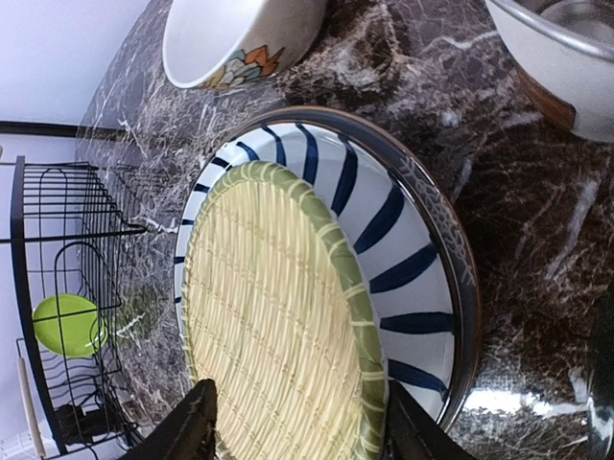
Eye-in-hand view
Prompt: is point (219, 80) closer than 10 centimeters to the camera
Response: No.

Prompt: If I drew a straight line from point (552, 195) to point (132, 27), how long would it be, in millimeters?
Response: 600

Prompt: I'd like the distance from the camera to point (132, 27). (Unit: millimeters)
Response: 432

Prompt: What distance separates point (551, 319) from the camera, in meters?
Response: 0.099

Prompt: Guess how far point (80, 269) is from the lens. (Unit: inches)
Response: 27.8

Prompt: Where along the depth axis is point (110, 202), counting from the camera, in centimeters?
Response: 45.5

